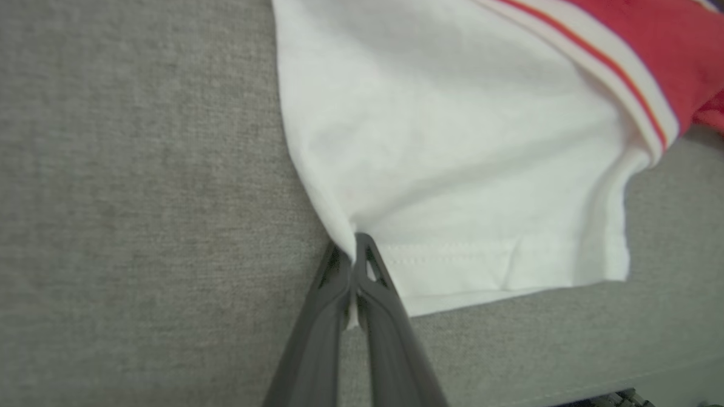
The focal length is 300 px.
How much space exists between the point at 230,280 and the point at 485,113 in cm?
9.7

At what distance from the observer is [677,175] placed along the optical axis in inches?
5.52

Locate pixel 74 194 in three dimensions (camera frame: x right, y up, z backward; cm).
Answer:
(-7.0, 0.2, -6.8)

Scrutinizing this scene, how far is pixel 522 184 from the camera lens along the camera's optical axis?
111 millimetres

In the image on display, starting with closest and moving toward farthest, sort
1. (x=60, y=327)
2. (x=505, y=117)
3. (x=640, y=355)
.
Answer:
(x=60, y=327), (x=505, y=117), (x=640, y=355)

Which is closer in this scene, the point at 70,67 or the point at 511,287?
the point at 70,67

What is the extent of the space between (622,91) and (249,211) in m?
0.141

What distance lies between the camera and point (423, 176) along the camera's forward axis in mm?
98

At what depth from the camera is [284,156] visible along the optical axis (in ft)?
0.282

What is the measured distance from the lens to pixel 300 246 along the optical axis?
0.087m

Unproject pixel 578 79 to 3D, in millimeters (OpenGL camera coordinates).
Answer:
(79, 46, -109)

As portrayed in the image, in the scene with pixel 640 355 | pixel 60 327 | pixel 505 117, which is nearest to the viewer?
pixel 60 327

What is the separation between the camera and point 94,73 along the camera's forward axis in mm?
71

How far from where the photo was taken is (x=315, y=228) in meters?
0.091

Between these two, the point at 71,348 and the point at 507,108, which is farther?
the point at 507,108

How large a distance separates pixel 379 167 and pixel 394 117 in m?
0.017

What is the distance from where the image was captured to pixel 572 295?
12.1cm

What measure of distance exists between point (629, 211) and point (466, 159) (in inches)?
3.50

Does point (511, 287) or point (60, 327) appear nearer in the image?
point (60, 327)

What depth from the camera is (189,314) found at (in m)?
0.078

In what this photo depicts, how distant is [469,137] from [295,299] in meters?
0.078

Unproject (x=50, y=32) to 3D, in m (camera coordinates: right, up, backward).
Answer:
(-0.076, 0.042, -0.069)

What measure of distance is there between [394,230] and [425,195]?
1.6cm
